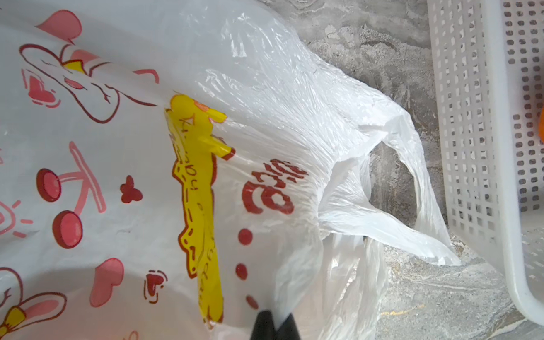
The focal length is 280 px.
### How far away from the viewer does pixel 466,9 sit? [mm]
227 millimetres.

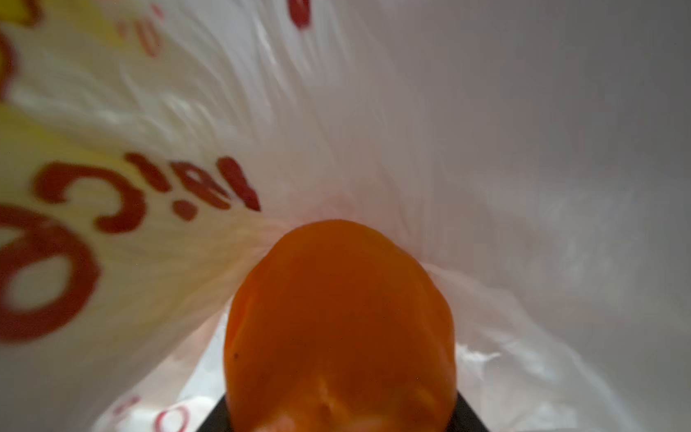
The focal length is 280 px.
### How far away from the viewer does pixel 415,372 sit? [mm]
66 millimetres.

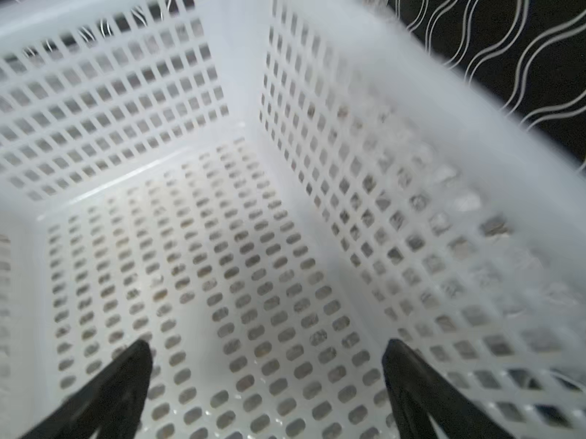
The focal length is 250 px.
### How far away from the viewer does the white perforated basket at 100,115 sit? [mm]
185 millimetres.

